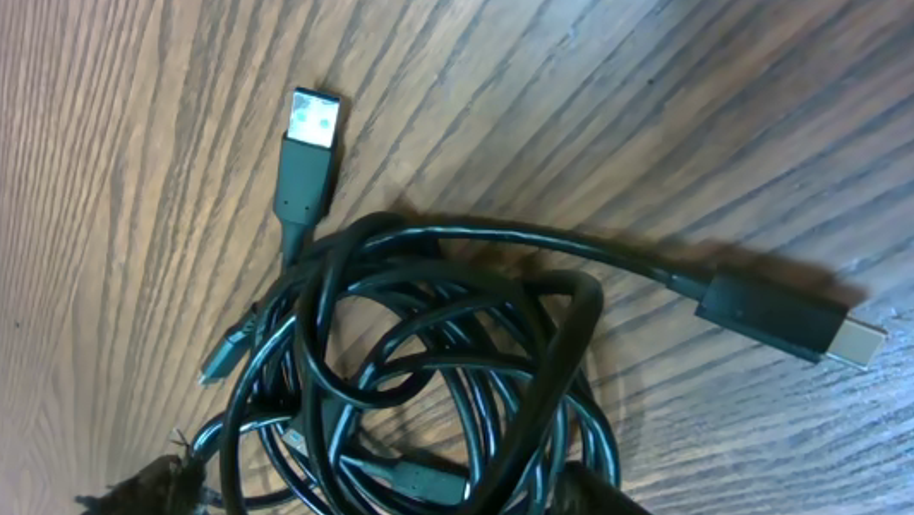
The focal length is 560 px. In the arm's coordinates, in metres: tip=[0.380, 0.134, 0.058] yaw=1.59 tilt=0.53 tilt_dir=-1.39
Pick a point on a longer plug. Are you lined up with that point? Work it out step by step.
Longer plug: pixel (789, 321)
Going straight down, the gripper lands at: (487, 339)
Error right in the picture ≈ 0.056 m
Error up in the picture ≈ 0.019 m
Picture right, in the arm's axes = (cos(yaw), sin(yaw)) = (cos(1.59), sin(1.59)) = (-0.019, 1.000)
Picture up, in the arm's axes = (-sin(yaw), cos(yaw)) = (-1.000, -0.019)
Move = error right × picture right + error up × picture up = 0.056 × (-0.019, 1.000) + 0.019 × (-1.000, -0.019) = (-0.020, 0.056) m
Target = tip + move = (0.380, 0.134) + (-0.020, 0.056) = (0.360, 0.190) m
Distance to move = √((-0.020)² + 0.056²) = 0.059 m
Lined up (within 0.02 m)? 0.059 ≥ 0.02, so no
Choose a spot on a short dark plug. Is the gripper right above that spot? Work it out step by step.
Short dark plug: pixel (307, 136)
Going straight down, the gripper lands at: (487, 339)
Error right in the picture ≈ -0.057 m
Error up in the picture ≈ 0.039 m
Picture right, in the arm's axes = (cos(yaw), sin(yaw)) = (cos(1.59), sin(1.59)) = (-0.019, 1.000)
Picture up, in the arm's axes = (-sin(yaw), cos(yaw)) = (-1.000, -0.019)
Move = error right × picture right + error up × picture up = -0.057 × (-0.019, 1.000) + 0.039 × (-1.000, -0.019) = (-0.038, -0.058) m
Target = tip + move = (0.380, 0.134) + (-0.038, -0.058) = (0.342, 0.076) m
Distance to move = √((-0.038)² + (-0.058)²) = 0.069 m
Lined up (within 0.02 m)? 0.069 ≥ 0.02, so no
